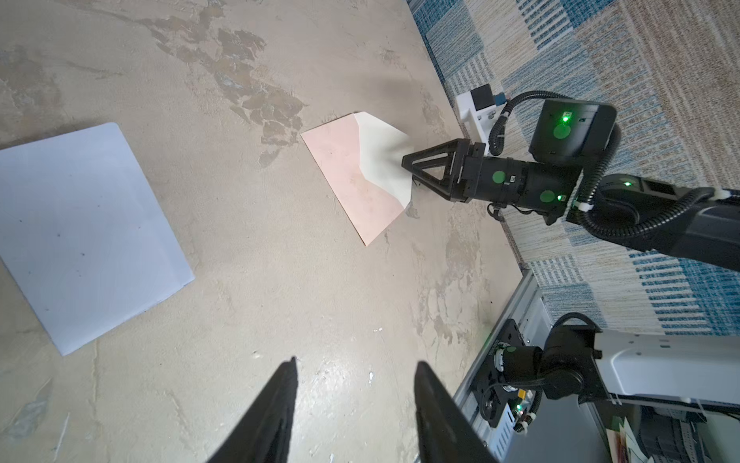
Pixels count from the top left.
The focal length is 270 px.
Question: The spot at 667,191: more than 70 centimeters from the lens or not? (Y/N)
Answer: N

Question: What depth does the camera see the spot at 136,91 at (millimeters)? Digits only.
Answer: 223

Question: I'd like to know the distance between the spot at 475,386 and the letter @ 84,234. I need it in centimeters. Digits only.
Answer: 49.5

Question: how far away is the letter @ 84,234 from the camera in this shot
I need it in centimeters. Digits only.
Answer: 17.2

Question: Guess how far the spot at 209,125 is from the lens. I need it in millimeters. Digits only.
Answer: 259

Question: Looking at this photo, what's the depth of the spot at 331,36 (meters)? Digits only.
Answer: 0.428

